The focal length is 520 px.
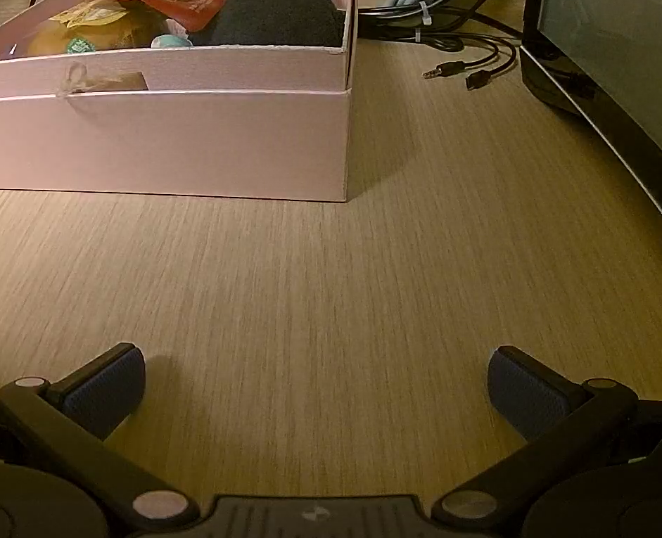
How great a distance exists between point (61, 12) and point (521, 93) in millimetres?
293

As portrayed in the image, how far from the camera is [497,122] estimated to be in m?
0.284

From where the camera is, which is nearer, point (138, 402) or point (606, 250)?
point (138, 402)

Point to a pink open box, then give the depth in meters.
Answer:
(155, 145), 0.207 meters

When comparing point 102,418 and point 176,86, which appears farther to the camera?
point 176,86

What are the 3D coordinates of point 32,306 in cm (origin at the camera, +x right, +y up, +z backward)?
(-11.0, -1.5, -17.5)

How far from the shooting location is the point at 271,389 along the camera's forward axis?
0.156 m

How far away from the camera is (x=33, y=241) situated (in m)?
0.202

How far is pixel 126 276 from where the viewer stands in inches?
7.41

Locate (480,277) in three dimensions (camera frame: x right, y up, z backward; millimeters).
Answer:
(56, -3, -193)

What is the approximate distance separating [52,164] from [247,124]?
0.308 ft

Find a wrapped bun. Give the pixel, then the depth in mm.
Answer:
[91,33], 216 mm

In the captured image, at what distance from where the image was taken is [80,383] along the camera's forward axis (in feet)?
0.317

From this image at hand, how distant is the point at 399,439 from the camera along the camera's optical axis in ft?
0.475

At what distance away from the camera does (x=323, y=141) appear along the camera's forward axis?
0.682 feet

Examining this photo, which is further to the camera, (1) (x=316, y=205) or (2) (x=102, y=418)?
(1) (x=316, y=205)

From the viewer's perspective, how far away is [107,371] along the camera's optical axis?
109 millimetres

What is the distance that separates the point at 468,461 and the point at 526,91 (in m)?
0.265

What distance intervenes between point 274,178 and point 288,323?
0.235 feet
